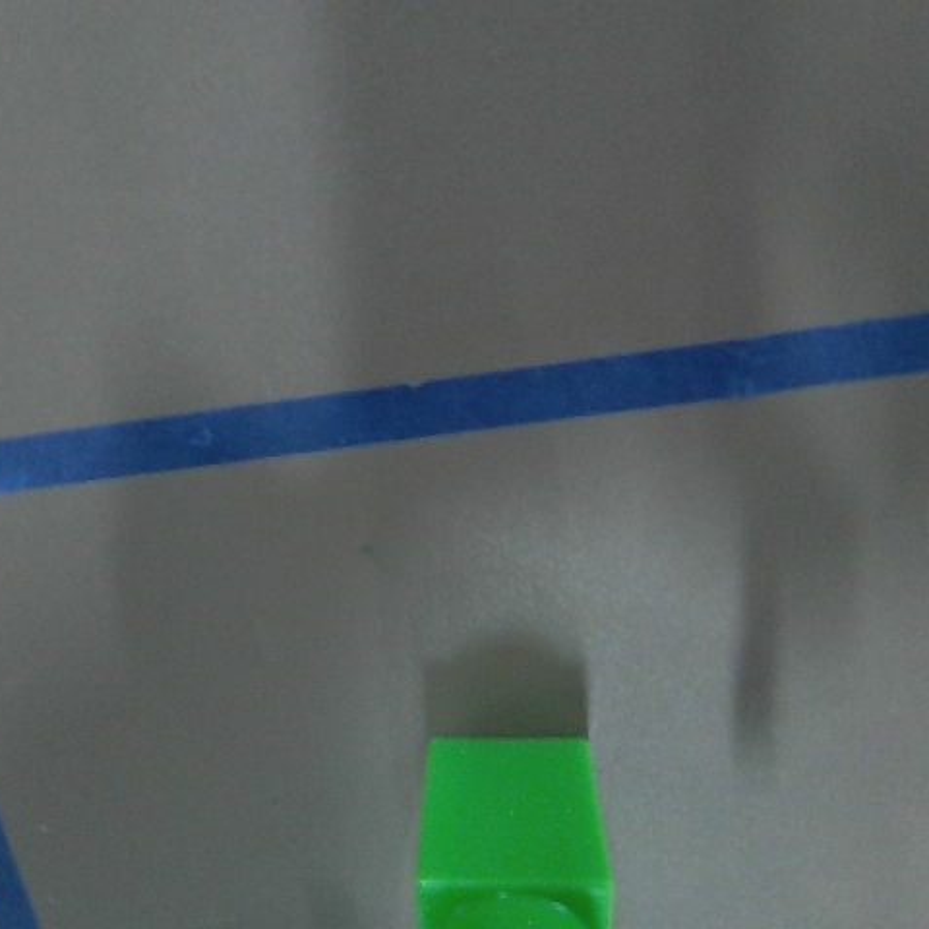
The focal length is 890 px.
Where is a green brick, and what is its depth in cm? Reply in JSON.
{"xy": [515, 850], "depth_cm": 14.9}
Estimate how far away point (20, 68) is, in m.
0.15
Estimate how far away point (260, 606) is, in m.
0.17
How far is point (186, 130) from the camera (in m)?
0.15
